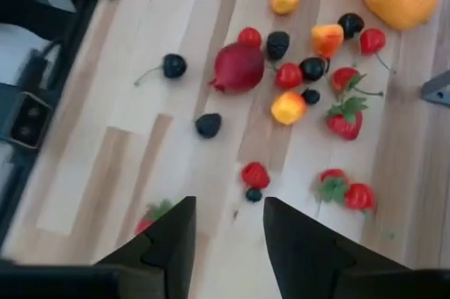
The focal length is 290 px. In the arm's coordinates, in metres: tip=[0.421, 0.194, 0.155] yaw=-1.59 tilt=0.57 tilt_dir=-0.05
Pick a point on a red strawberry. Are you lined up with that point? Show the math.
Red strawberry: at (254, 177)
Going straight down, the gripper lands at: (211, 216)
Gap right in the picture ≈ 0.038 m
Gap up in the picture ≈ 0.035 m
Picture right, in the arm's axes = (cos(yaw), sin(yaw)) = (cos(-1.59), sin(-1.59)) = (-0.019, -1.000)
Picture up, in the arm's axes = (-sin(yaw), cos(yaw)) = (1.000, -0.019)
Move = gap right × picture right + gap up × picture up = 0.038 × (-0.019, -1.000) + 0.035 × (1.000, -0.019) = (0.034, -0.039) m
Target = tip + move = (0.421, 0.194) + (0.034, -0.039) = (0.455, 0.155) m
Length of the move = √(0.034² + (-0.039)²) = 0.052 m
Lined up (within 0.02 m)? 0.052 ≥ 0.02, so no
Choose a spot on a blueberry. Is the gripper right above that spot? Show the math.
Blueberry: at (208, 123)
Going straight down, the gripper lands at: (211, 216)
Gap right in the picture ≈ -0.005 m
Gap up in the picture ≈ 0.083 m
Picture right, in the arm's axes = (cos(yaw), sin(yaw)) = (cos(-1.59), sin(-1.59)) = (-0.019, -1.000)
Picture up, in the arm's axes = (-sin(yaw), cos(yaw)) = (1.000, -0.019)
Move = gap right × picture right + gap up × picture up = -0.005 × (-0.019, -1.000) + 0.083 × (1.000, -0.019) = (0.083, 0.003) m
Target = tip + move = (0.421, 0.194) + (0.083, 0.003) = (0.504, 0.197) m
Length of the move = √(0.083² + 0.003²) = 0.083 m
Lined up (within 0.02 m)? 0.083 ≥ 0.02, so no
